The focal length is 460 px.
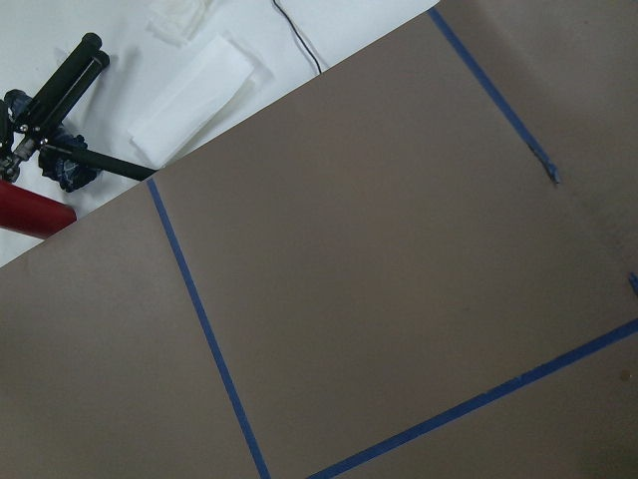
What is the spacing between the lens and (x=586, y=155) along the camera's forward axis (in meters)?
0.458

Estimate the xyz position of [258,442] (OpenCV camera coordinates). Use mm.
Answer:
(-63, 207, 479)

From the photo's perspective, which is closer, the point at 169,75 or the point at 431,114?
the point at 431,114

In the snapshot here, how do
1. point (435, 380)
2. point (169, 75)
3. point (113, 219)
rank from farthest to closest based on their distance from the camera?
point (169, 75), point (113, 219), point (435, 380)

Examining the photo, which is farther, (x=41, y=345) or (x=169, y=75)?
(x=169, y=75)

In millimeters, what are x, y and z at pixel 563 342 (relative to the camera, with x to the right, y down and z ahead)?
(225, 93, 427)

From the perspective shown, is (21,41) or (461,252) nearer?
(461,252)

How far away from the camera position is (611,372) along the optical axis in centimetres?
41.2

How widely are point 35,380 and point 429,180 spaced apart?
0.523 m

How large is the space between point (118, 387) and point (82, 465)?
3.70 inches

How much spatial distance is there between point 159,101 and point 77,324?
36.8cm

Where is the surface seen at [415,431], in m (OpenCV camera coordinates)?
(0.091, 0.181, 0.443)

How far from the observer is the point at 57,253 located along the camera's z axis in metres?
0.594

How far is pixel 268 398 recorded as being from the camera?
48.6 centimetres

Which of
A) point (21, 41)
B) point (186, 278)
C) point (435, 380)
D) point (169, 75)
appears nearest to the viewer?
point (435, 380)

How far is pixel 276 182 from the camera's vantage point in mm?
538

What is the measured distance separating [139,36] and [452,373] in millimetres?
725

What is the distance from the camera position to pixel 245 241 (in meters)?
0.532

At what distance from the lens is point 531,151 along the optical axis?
47.2cm

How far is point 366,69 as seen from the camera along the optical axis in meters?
0.539

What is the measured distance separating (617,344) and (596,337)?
18 millimetres

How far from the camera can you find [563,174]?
46.0 centimetres

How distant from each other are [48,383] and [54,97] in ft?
1.378
